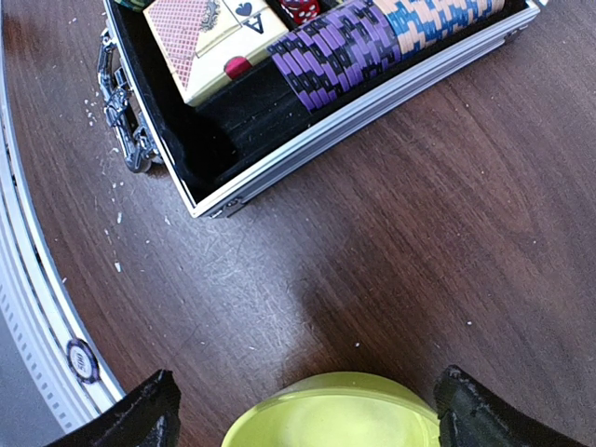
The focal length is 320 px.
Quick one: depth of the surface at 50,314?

About 20.5 centimetres from the camera.

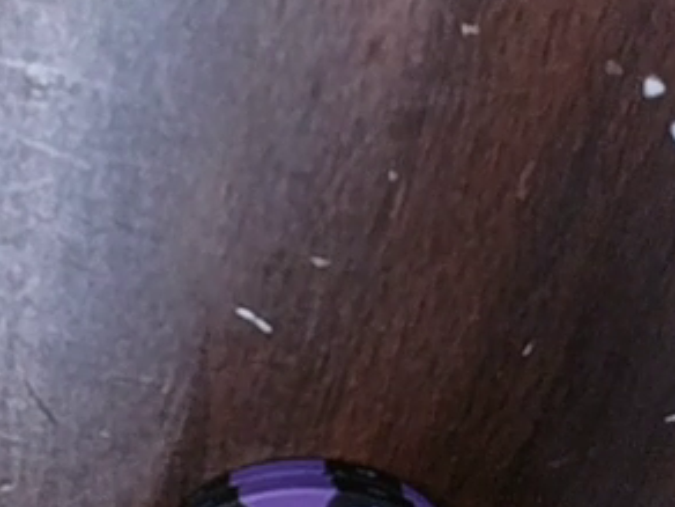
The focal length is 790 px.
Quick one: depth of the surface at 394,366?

About 8.6 centimetres from the camera.

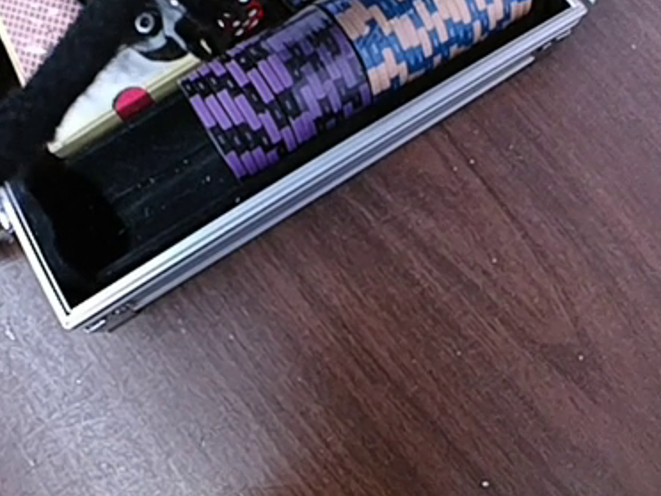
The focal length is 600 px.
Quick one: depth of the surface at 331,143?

About 18.8 centimetres from the camera.

